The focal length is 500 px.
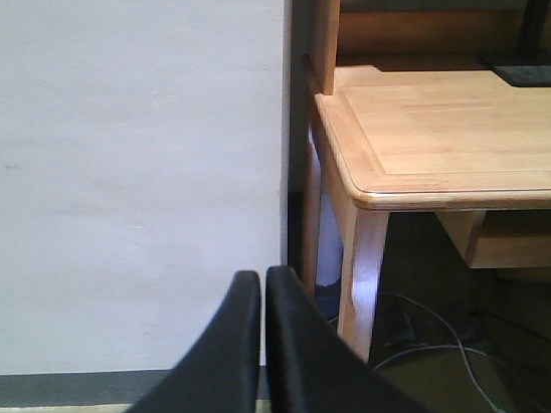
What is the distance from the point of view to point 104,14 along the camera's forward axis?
2.276ft

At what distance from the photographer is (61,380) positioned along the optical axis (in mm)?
990

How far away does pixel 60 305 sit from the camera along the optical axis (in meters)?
0.989

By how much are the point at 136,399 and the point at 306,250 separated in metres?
0.510

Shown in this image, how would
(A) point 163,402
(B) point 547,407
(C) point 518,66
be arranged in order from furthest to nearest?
(B) point 547,407
(C) point 518,66
(A) point 163,402

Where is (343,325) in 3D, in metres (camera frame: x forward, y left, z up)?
(0.691, -0.092, -0.160)

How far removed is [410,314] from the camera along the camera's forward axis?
1409mm

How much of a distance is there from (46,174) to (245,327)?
2.734 feet

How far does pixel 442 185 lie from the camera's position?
1.813 feet

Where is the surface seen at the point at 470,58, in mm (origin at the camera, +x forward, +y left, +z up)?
(933, -362, 276)

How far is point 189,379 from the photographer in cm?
7.5

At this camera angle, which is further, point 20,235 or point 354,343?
point 20,235

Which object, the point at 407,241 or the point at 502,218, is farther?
the point at 407,241

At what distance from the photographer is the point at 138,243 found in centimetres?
91.6

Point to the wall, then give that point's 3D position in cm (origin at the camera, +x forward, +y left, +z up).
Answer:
(112, 160), at (82.1, 27.1, 7.7)

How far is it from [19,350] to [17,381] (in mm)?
96

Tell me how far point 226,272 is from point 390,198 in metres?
0.497

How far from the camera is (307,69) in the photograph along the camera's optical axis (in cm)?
87.8
